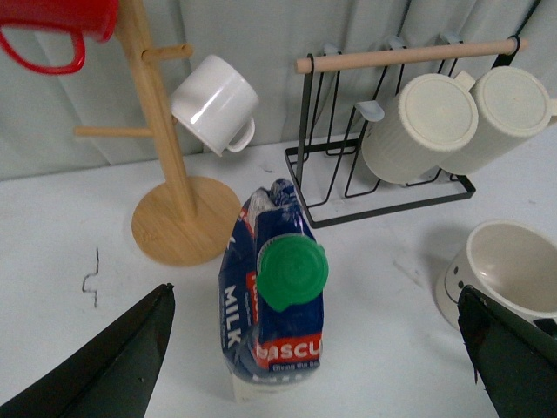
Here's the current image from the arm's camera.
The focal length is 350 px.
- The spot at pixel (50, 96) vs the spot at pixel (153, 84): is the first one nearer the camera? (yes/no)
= no
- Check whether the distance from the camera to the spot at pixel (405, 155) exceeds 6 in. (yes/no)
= yes
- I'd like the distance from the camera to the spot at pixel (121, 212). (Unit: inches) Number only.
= 16.6
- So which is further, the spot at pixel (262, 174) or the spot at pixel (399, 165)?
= spot at pixel (262, 174)
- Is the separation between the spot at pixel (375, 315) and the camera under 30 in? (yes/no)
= yes
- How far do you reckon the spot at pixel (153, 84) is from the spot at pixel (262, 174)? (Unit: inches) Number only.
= 8.9
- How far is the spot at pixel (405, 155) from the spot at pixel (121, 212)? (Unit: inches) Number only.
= 13.0
